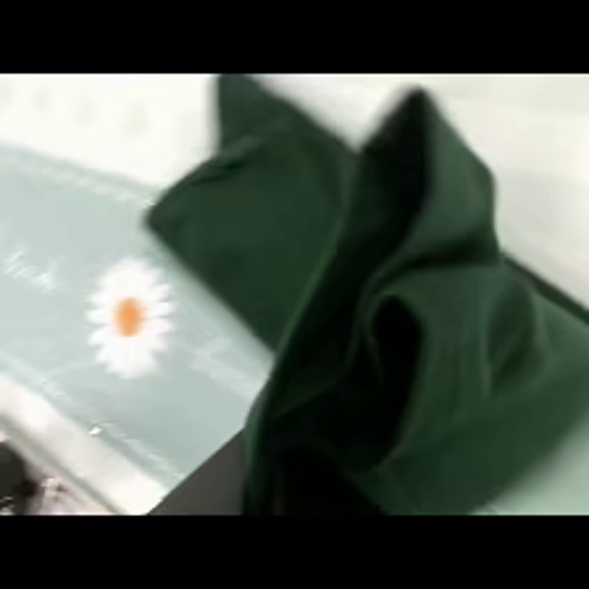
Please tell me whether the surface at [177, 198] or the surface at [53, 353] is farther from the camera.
the surface at [53, 353]
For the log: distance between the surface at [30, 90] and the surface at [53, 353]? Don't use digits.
thirty-two centimetres
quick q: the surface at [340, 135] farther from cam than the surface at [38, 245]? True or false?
false
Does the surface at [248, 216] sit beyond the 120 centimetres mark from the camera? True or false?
false
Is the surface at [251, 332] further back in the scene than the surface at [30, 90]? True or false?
false
